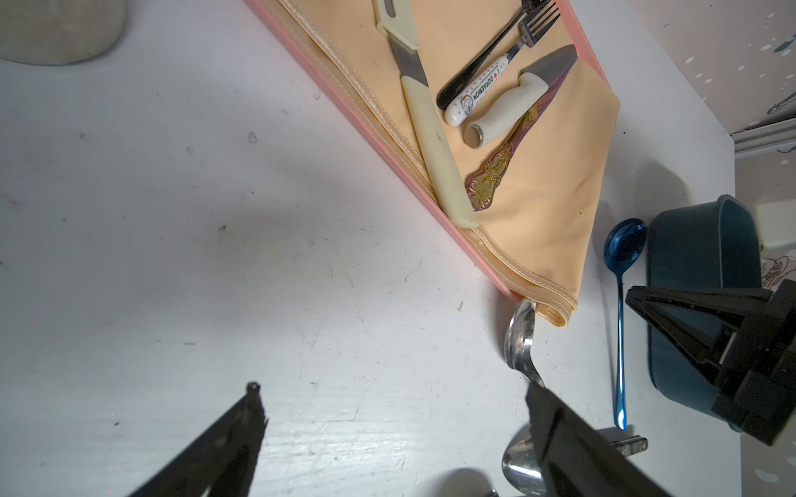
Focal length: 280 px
Please estimate how far the blue spoon lies ahead of the gripper tips along its pointing axis. Answer in a sentence.
Along where the gripper points, the separation between its tips and the blue spoon is 0.210 meters.
Lateral shift needed to align the end effector with the blue spoon? Answer in a sentence.
The lateral shift required before the jaws line up with the blue spoon is 0.250 meters right.
